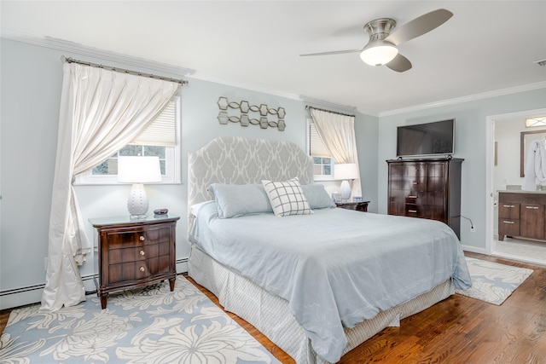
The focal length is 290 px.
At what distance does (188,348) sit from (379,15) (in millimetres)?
2858

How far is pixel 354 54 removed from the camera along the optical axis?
3.07 meters

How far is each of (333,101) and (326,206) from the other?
2175 mm

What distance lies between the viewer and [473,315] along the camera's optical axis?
98.1 inches

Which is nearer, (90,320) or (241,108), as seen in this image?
(90,320)

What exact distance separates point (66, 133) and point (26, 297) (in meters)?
1.55

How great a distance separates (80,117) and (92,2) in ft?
3.67

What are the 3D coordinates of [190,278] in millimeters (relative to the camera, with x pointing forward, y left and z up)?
(3398, 962, -1127)

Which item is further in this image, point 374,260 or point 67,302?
point 67,302

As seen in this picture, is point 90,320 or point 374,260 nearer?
point 374,260

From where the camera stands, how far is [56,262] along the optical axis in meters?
2.62

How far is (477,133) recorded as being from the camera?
4613mm

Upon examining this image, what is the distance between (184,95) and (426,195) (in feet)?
12.9

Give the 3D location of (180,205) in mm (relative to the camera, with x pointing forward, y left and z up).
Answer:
(3516, 1119, -289)

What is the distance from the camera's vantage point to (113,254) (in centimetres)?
261

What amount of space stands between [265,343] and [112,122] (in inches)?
101

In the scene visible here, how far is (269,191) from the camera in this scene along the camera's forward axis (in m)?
3.31

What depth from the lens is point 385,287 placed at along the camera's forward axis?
202cm

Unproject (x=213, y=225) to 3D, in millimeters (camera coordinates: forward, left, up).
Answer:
(2857, 583, -428)

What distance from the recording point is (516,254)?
4.41 m

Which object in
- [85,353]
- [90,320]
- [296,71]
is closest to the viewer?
[85,353]

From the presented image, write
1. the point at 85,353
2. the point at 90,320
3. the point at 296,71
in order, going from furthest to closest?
the point at 296,71, the point at 90,320, the point at 85,353

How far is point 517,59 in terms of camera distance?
10.3 feet
